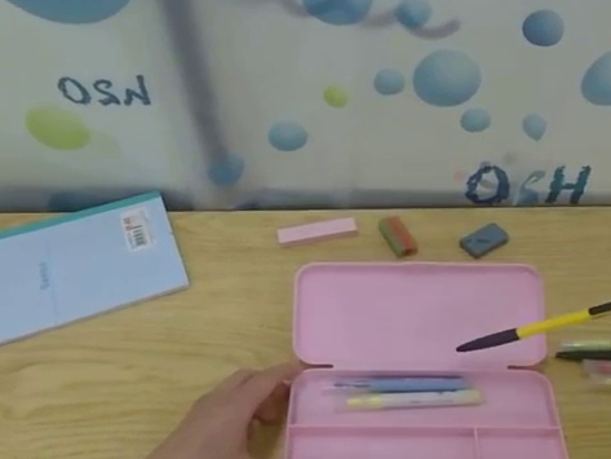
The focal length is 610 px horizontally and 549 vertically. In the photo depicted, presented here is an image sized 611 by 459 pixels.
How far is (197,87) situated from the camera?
53.1cm

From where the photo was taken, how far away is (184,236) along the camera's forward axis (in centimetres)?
61.7

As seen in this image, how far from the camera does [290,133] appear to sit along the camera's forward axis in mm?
590

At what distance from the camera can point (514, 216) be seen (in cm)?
62.0

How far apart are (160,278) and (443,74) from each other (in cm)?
32.8

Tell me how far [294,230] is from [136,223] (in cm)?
15.7

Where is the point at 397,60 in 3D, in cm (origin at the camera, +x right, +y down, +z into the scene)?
(8.1, -16.4, 52.5)

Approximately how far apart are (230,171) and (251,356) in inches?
8.01

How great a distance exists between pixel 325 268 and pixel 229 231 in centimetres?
14.5

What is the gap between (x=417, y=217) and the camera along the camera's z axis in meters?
0.630

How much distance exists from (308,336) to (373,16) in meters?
0.294

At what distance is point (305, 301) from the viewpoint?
1.656 feet

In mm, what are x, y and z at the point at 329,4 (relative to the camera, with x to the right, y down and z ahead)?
(20, -204, 491)

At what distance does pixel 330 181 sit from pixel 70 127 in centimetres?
25.1

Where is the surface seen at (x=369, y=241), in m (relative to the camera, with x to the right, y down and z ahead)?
(0.063, 0.013, 0.602)

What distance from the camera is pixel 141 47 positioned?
19.85 inches

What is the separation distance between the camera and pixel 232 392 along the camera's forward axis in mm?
430

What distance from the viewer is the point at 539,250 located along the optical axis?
57.4cm
